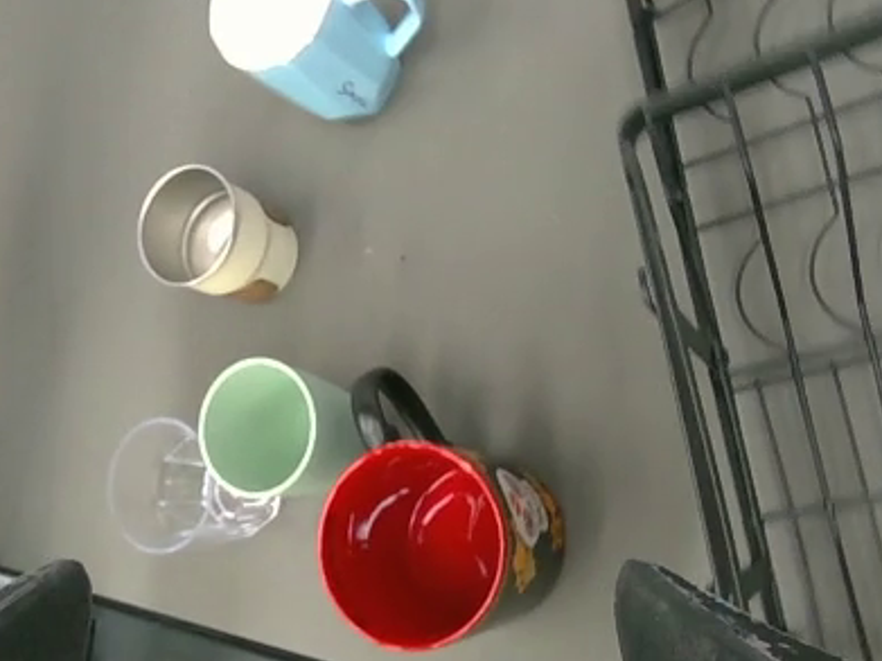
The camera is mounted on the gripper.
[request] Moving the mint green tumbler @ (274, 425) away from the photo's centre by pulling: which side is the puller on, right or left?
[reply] Left
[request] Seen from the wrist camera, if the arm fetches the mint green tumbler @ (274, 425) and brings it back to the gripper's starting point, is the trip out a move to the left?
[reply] Yes
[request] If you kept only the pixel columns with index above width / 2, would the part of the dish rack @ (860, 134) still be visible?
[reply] Yes
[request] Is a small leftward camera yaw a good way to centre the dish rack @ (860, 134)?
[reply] No
